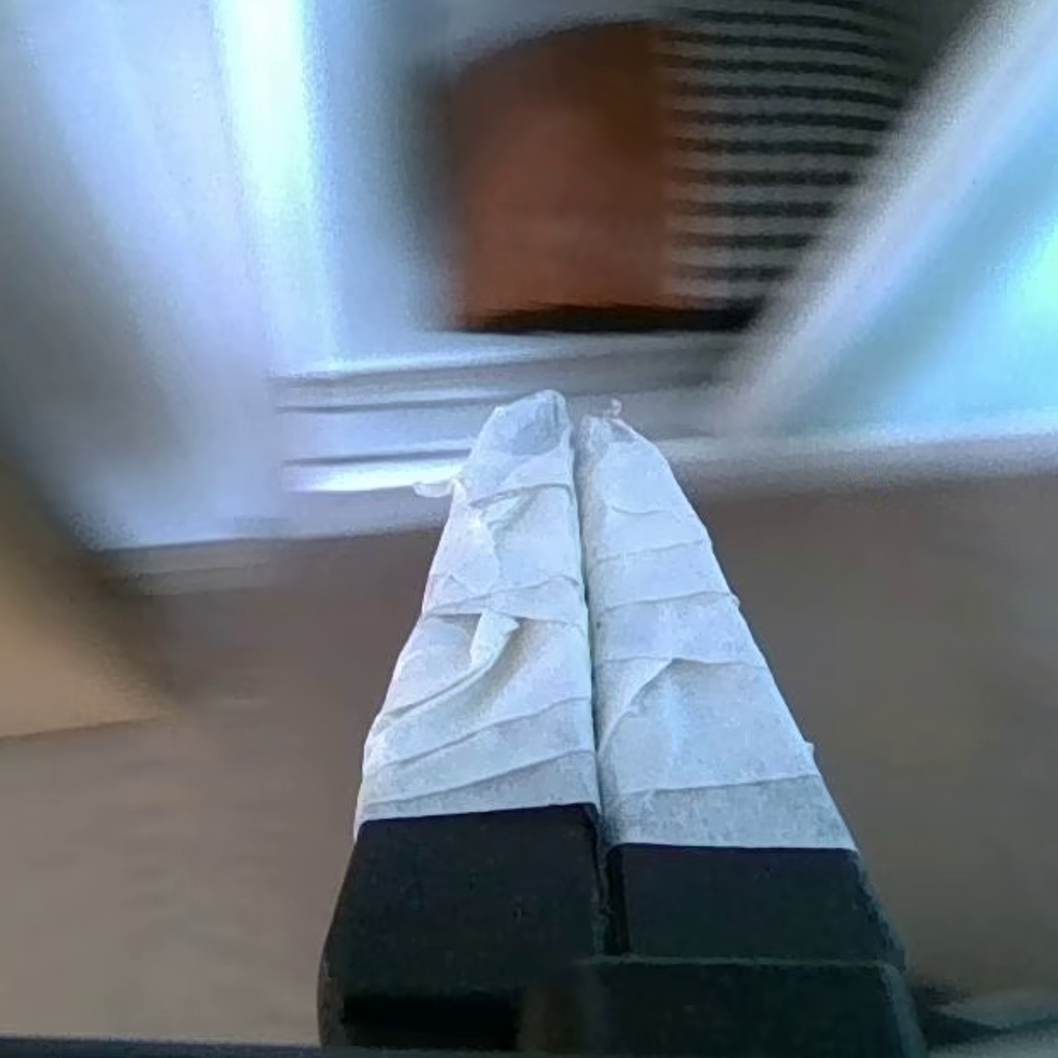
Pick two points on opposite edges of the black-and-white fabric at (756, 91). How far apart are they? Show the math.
True size ≈ 17.5 cm
Opposite edges: (674, 96), (908, 82)
Size in pixels = √((908 − 674)² + (96 − 82)²) = 234 px
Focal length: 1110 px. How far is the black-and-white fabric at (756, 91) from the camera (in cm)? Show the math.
Distance = focal length × true size / size in pixels = 1110 × 17.5 / 234 = 83.0 cm
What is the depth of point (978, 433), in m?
0.816
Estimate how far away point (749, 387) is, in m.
0.743
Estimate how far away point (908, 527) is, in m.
0.908
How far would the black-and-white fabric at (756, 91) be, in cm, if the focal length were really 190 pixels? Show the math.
Distance = focal length × true size / size in pixels = 190 × 17.5 / 234 = 14.2 cm
